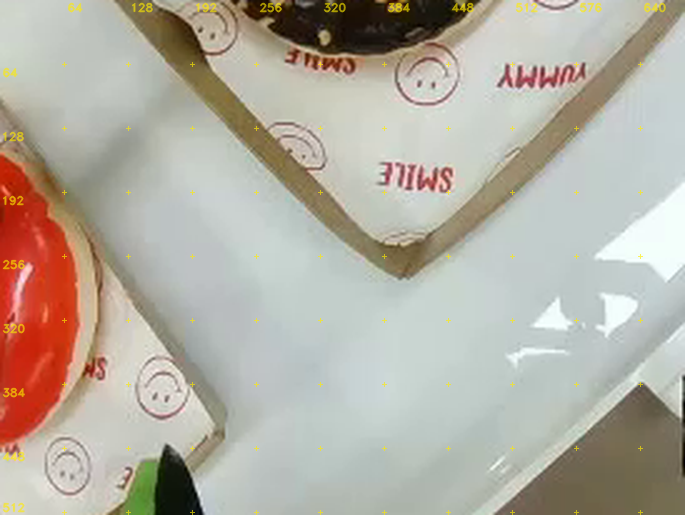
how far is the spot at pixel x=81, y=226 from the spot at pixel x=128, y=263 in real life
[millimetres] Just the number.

18

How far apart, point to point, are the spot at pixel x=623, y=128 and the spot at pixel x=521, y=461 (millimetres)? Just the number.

92

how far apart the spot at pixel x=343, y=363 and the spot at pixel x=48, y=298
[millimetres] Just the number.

78

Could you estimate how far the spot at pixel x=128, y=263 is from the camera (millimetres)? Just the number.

248

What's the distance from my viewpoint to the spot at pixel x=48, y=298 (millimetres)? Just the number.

222

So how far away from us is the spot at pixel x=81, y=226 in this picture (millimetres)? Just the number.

239

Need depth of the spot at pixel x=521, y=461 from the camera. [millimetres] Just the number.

232

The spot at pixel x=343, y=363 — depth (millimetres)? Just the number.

238

